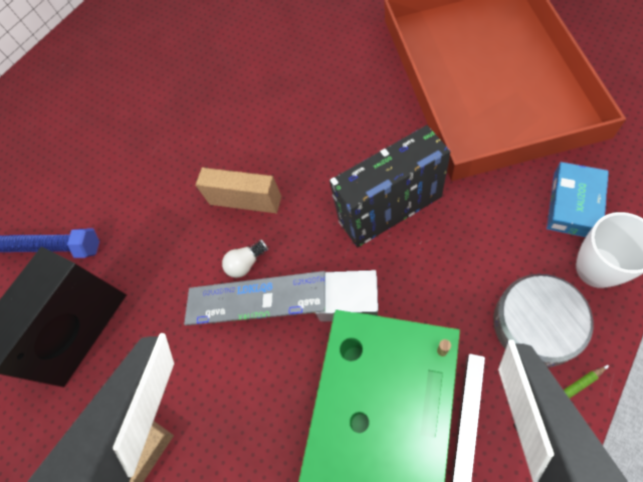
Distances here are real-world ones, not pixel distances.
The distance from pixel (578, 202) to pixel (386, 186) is 21.2cm.
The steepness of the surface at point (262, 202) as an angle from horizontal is 90 degrees.
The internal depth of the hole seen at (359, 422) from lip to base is 2.5cm.
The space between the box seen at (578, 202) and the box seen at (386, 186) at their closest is 11.7cm.
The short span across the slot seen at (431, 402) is 1.3cm.
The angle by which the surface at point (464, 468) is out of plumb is 90 degrees.
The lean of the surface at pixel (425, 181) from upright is 0 degrees.
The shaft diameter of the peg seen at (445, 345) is 0.9cm.
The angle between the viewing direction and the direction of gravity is 26 degrees.
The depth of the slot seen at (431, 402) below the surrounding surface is 0.4cm.
